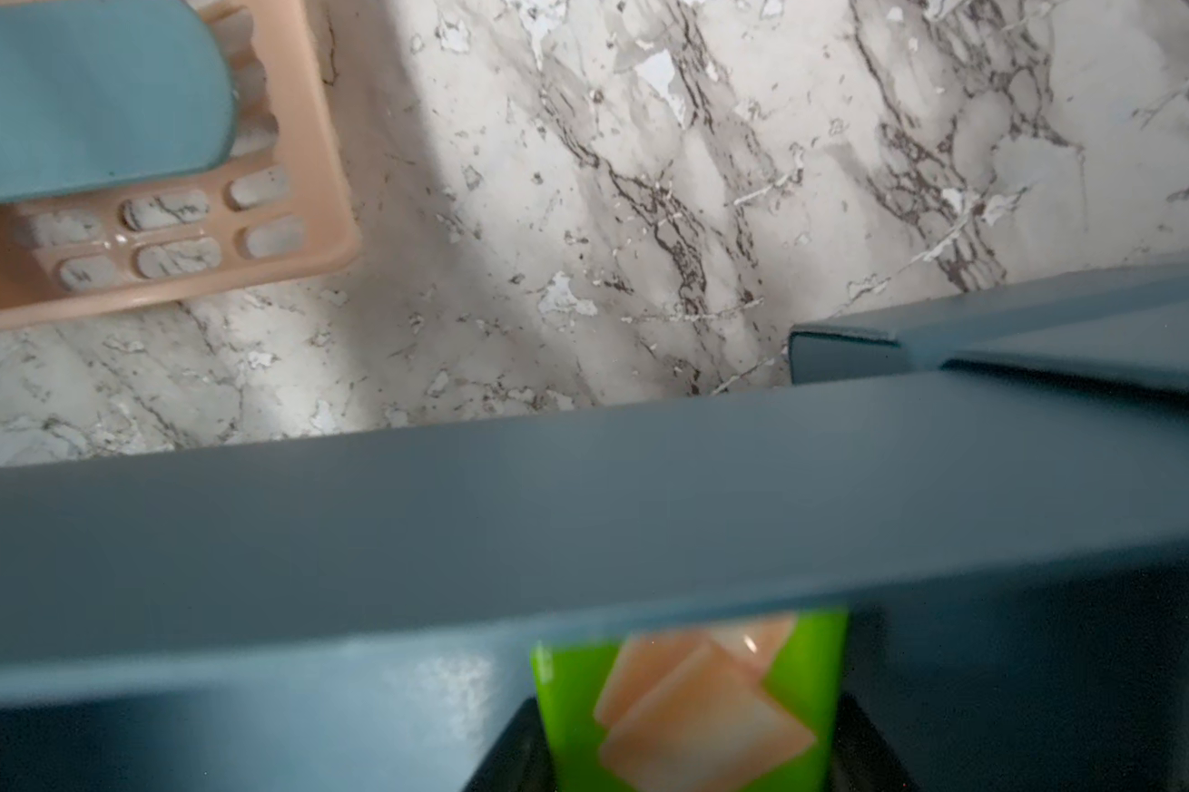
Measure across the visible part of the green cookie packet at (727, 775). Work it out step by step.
Actual size: about 3.3 cm
Opposite edges: (556, 775), (825, 775)
Size in the image = 825 - 556 = 269 px
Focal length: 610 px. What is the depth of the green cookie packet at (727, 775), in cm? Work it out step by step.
Distance from the camera = focal length * actual size / size in the image = 610 * 3.3 / 269 = 7.5 cm
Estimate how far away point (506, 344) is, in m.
0.162
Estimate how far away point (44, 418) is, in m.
0.150
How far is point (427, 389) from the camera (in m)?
0.161
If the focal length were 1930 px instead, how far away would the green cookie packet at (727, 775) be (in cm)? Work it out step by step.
Distance from the camera = focal length * actual size / size in the image = 1930 * 3.3 / 269 = 23.7 cm
